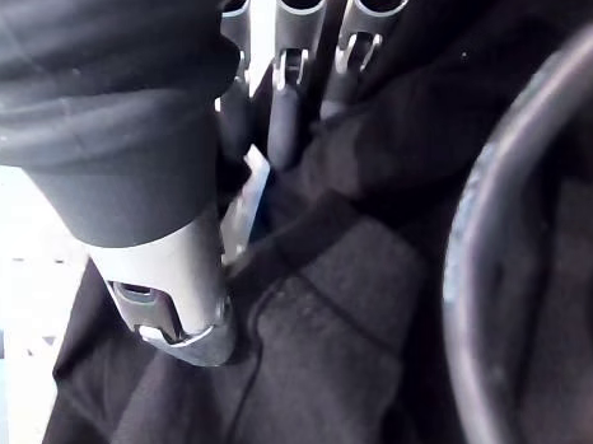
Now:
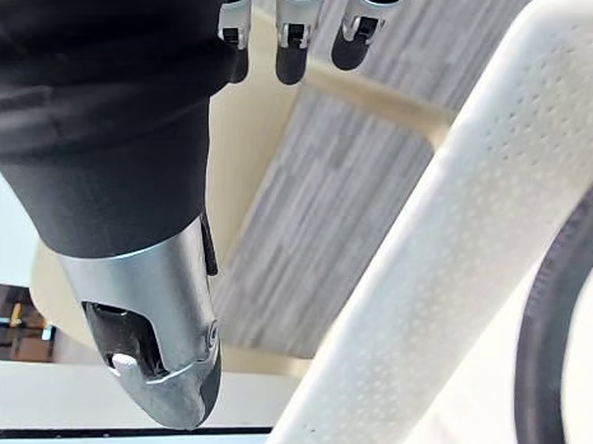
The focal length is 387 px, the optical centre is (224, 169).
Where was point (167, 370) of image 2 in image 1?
on the gripper
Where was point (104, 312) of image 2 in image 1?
on the gripper
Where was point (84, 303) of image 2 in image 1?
on the gripper
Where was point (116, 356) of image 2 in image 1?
on the gripper
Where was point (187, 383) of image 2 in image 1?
on the gripper
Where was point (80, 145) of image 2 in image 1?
on the gripper
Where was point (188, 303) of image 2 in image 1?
on the gripper
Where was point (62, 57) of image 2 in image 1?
on the gripper
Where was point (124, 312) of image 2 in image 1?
on the gripper
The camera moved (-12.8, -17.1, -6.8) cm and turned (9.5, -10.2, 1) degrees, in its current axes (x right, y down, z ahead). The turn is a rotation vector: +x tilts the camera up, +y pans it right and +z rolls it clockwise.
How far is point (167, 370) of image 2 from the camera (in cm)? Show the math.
Same point in image 1: it moves with the camera, so can't triangulate
Depth by eye: about 7.0 cm
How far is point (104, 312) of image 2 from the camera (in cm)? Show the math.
Same point in image 1: it moves with the camera, so can't triangulate
Depth by eye: about 6.4 cm
